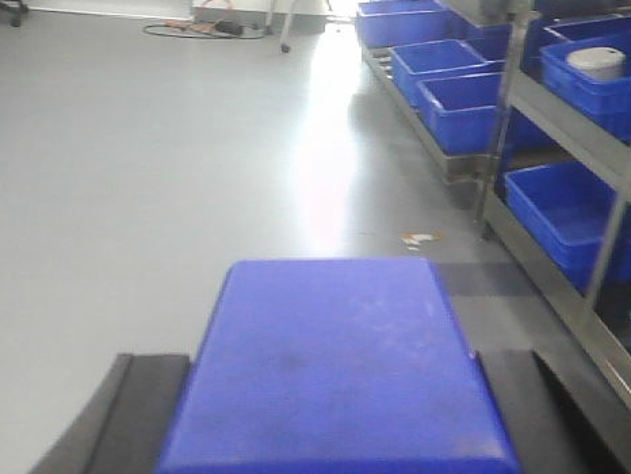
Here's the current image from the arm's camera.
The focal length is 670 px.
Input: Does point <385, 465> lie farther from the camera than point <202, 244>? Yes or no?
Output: No
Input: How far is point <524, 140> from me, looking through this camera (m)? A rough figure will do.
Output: 2.2
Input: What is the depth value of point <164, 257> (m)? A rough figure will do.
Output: 1.9
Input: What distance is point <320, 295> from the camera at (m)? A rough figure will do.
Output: 0.1
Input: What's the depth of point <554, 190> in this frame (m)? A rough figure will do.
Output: 2.0
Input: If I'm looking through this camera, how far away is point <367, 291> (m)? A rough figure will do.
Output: 0.1
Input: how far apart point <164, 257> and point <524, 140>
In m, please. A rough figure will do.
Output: 1.2
